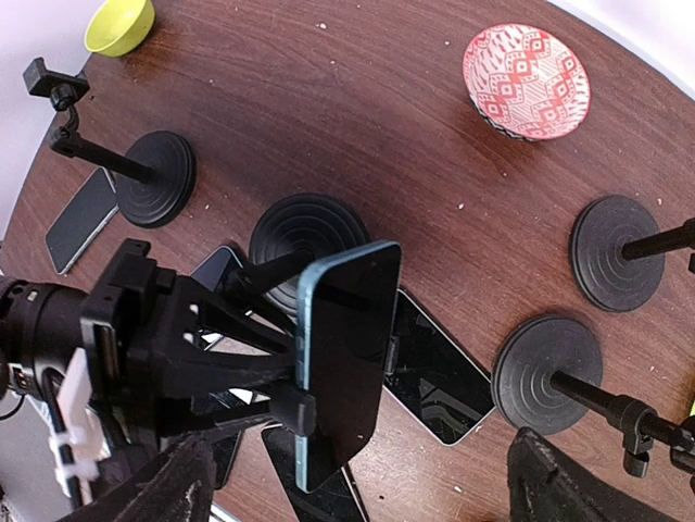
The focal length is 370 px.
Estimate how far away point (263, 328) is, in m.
0.179
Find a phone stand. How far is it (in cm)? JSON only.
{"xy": [155, 173], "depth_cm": 35.5}
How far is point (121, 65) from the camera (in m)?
0.402
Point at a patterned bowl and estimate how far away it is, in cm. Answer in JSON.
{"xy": [527, 84], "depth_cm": 30.7}
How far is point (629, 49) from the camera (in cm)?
30.3
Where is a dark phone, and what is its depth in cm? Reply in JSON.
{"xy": [432, 377], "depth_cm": 30.8}
